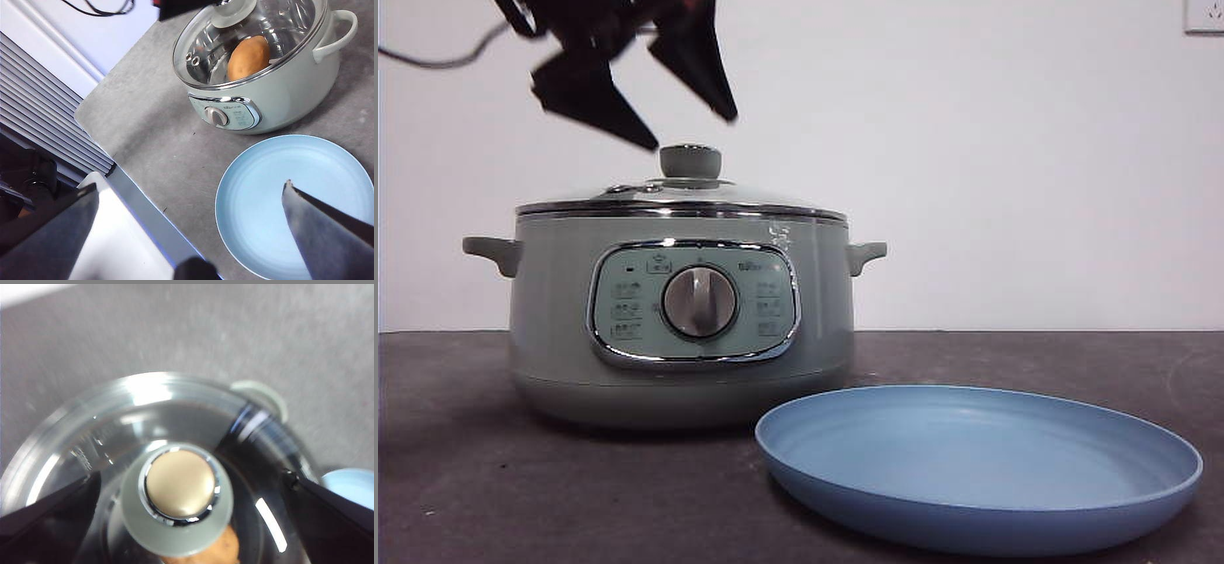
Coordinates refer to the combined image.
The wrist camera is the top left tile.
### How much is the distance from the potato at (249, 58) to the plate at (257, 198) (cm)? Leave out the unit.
21.3

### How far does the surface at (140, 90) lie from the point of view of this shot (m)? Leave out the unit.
0.709

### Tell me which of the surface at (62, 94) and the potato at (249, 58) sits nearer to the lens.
potato at (249, 58)

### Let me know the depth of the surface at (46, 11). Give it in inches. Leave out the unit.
47.6

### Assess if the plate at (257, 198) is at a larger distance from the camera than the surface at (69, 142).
no

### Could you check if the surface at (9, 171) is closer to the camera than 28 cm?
no

